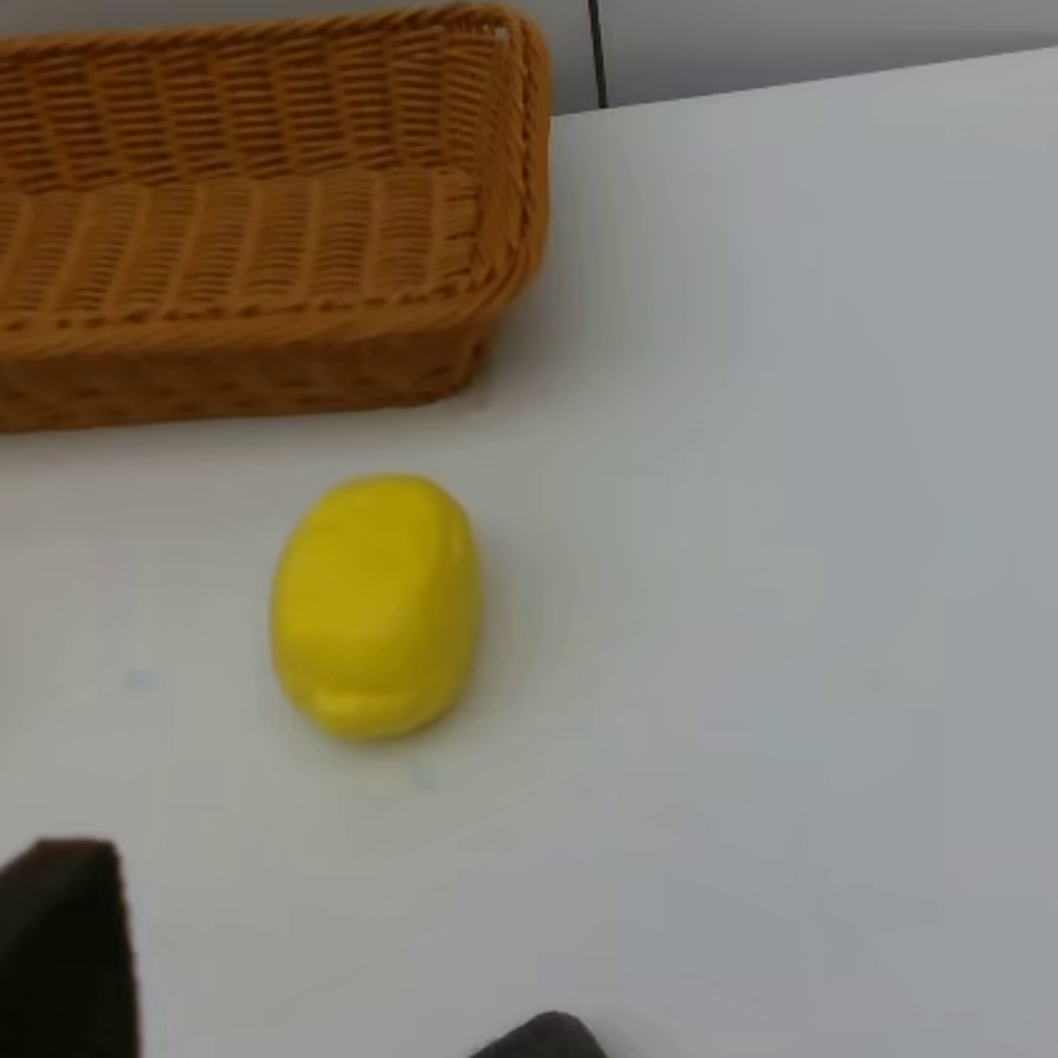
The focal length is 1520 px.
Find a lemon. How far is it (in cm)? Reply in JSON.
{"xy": [380, 604], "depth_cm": 42.0}
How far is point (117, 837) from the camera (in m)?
0.44
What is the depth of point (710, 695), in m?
0.46
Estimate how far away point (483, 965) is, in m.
0.41
